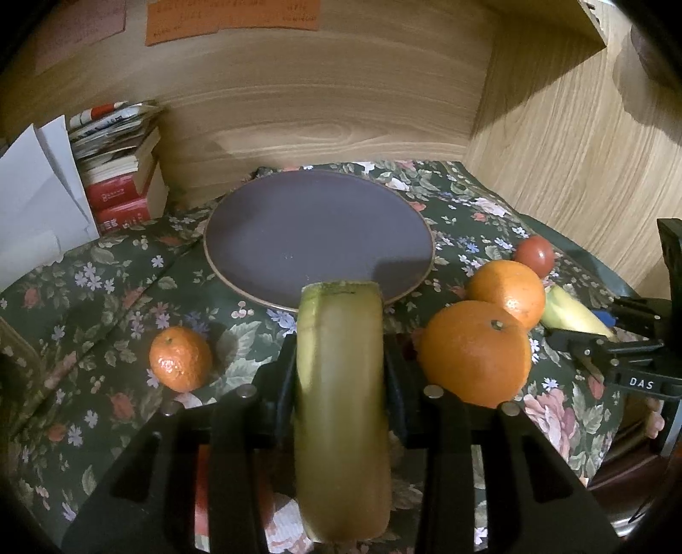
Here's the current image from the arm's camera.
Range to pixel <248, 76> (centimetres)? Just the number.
22.8
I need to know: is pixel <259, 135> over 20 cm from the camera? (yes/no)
Yes
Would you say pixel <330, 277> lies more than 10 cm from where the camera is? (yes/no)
Yes
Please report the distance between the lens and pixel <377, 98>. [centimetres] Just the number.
30.9
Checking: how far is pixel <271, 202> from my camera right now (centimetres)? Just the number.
24.6
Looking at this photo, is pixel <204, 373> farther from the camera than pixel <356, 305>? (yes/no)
Yes
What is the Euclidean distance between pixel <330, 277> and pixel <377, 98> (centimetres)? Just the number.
28.4
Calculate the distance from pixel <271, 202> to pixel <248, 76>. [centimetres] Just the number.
16.7
